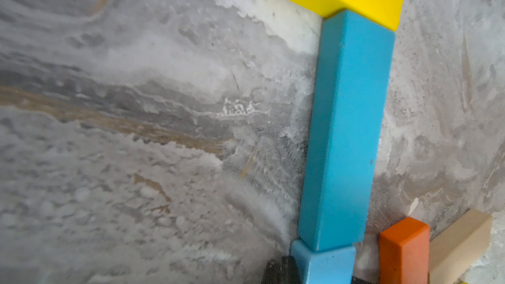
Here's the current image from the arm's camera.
how wide the light blue block at <356, 42> is (inches)? Answer: 1.2 in
What is the depth value of the light blue block at <356, 42> (inches)? Answer: 3.1 in
Seen from the camera, which is farther off, the tan block at <459, 246> or the teal block at <325, 268>? Answer: The tan block
Measure the teal block at <325, 268> to the tan block at <459, 246>, straight line. (Unit: inches) Answer: 5.0 in
